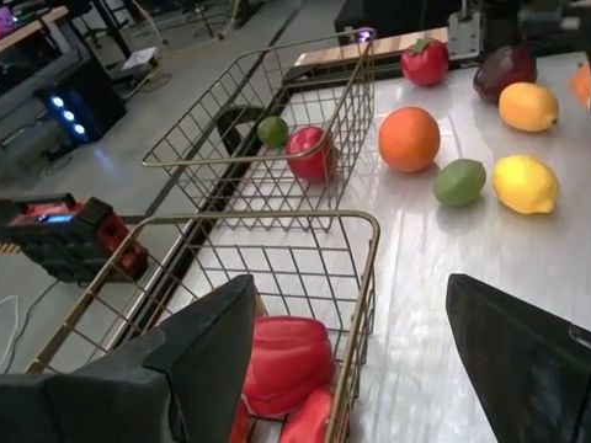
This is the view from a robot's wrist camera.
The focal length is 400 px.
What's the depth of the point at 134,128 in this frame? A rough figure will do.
about 3.1 metres
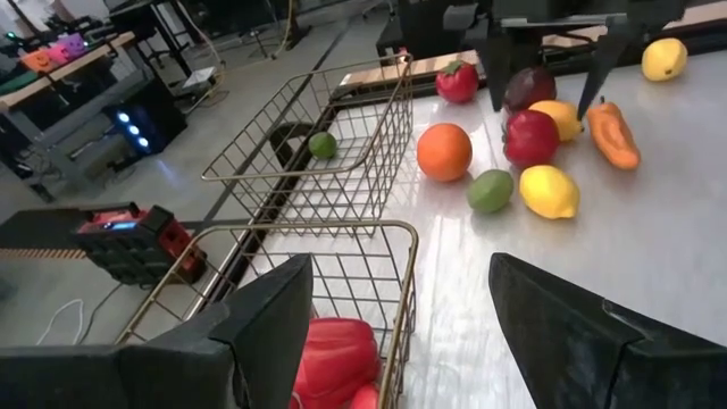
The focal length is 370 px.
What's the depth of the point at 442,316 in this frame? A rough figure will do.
about 0.4 metres
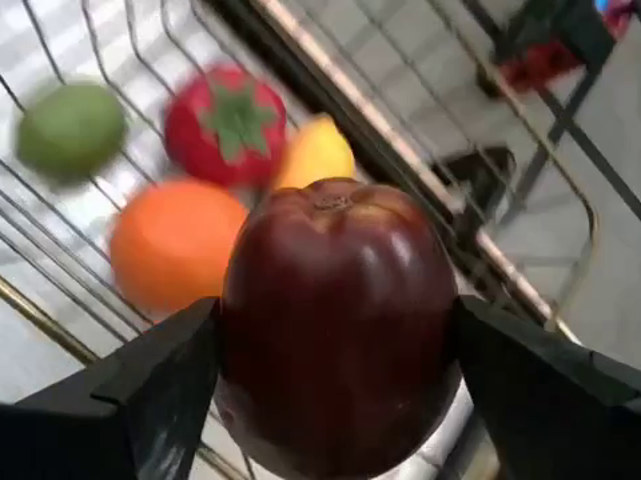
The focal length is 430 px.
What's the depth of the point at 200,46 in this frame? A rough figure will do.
about 0.3 metres
